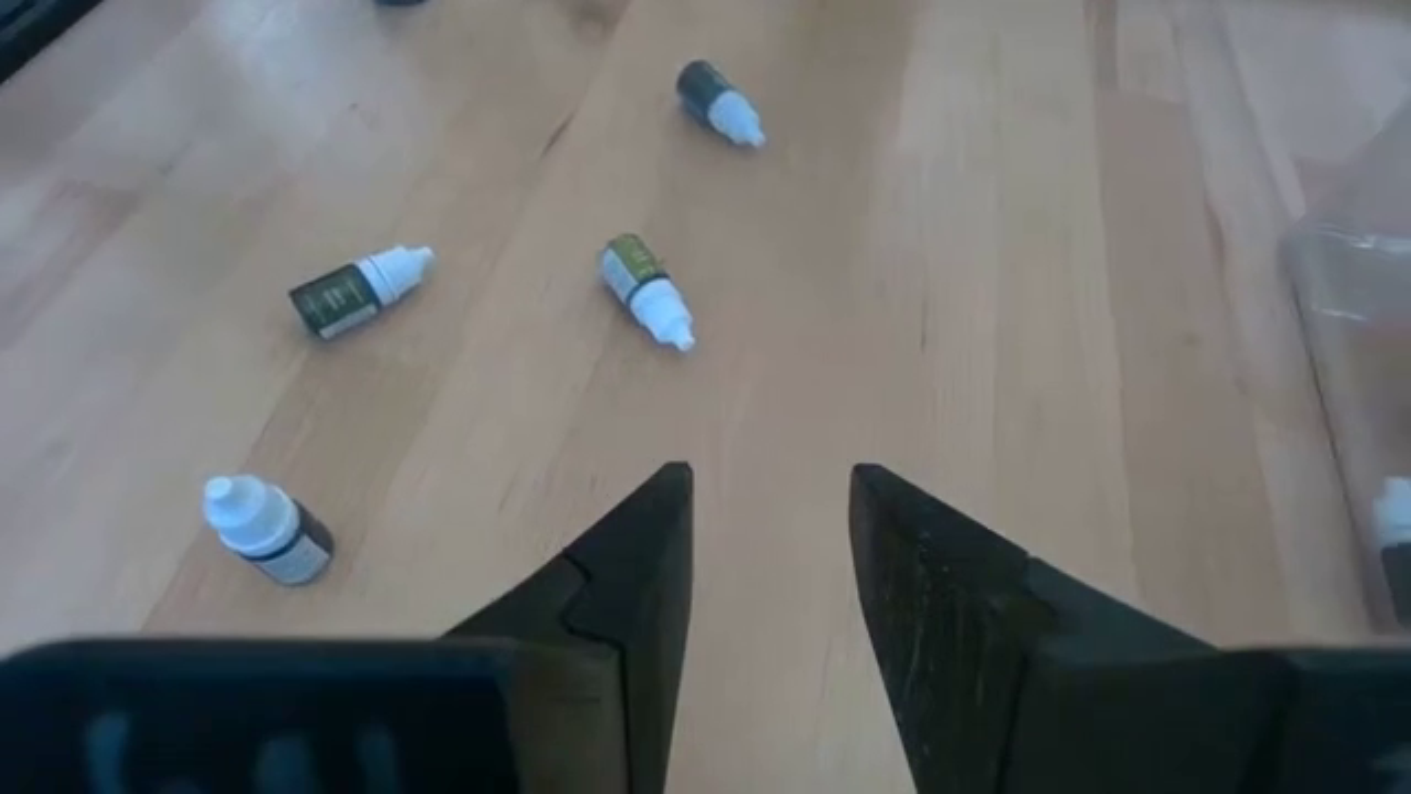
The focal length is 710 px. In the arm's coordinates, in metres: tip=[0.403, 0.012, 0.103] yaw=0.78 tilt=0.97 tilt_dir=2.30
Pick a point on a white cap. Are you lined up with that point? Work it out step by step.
White cap: pixel (733, 113)
Where the gripper would land if lowered vertically: (707, 684)
Error right in the image ≈ 0.007 m
Error up in the image ≈ 0.221 m
Image right, in the arm's axes = (cos(yaw), sin(yaw)) = (cos(0.78), sin(0.78)) = (0.711, 0.703)
Image up, in the arm's axes = (-sin(yaw), cos(yaw)) = (-0.703, 0.711)
Move = error right · image right + error up · image up = 0.007 · (0.711, 0.703) + 0.221 · (-0.703, 0.711) = (-0.150, 0.162) m
Target = tip + move = (0.403, 0.012) + (-0.150, 0.162) = (0.253, 0.174) m
Length of the move = √((-0.150)² + 0.162²) = 0.221 m
Lined up (within 0.02 m)? 0.221 ≥ 0.02, so no
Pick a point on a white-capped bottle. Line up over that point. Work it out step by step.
White-capped bottle: pixel (633, 276)
Where the gripper would land if lowered vertically: (707, 684)
Error right in the image ≈ -0.028 m
Error up in the image ≈ 0.128 m
Image right, in the arm's axes = (cos(yaw), sin(yaw)) = (cos(0.78), sin(0.78)) = (0.711, 0.703)
Image up, in the arm's axes = (-sin(yaw), cos(yaw)) = (-0.703, 0.711)
Move = error right · image right + error up · image up = -0.028 · (0.711, 0.703) + 0.128 · (-0.703, 0.711) = (-0.110, 0.071) m
Target = tip + move = (0.403, 0.012) + (-0.110, 0.071) = (0.293, 0.083) m
Length of the move = √((-0.110)² + 0.071²) = 0.131 m
Lined up before moving (within 0.02 m)? 0.131 ≥ 0.02, so no
